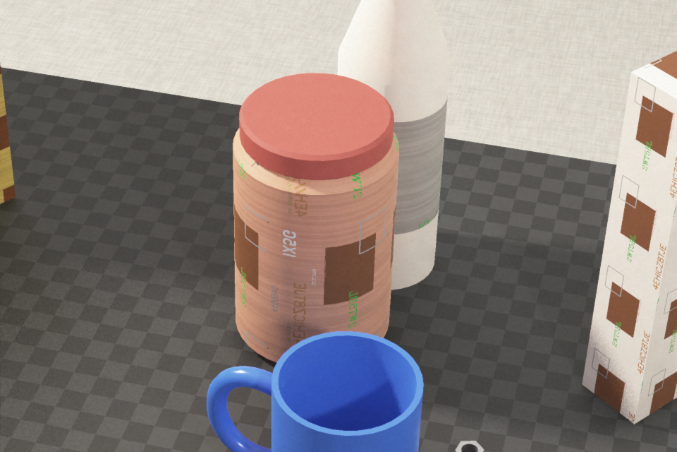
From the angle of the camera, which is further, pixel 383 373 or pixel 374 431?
pixel 383 373

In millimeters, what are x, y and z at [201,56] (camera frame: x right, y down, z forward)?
(-233, -288, 2816)

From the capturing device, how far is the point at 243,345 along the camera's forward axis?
2.972 ft

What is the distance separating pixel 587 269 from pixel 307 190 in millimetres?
225

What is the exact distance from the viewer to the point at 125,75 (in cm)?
276.1

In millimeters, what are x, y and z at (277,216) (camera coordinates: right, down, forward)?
(-30, -5, 827)

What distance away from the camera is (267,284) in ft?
2.814

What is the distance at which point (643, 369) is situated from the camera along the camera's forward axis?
33.13 inches

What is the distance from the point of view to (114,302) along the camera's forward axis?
93.2cm

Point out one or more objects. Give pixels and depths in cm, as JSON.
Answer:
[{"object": "mug", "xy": [330, 397], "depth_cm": 80.8}]

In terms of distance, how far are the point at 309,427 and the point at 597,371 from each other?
0.666ft

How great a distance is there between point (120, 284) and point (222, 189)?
0.351 ft

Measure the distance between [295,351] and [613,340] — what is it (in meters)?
0.179

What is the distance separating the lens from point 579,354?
0.907m

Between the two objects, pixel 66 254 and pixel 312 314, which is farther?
pixel 66 254

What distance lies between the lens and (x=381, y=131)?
32.42 inches

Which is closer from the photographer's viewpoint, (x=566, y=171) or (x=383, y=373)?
(x=383, y=373)

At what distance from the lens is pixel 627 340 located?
2.767 feet
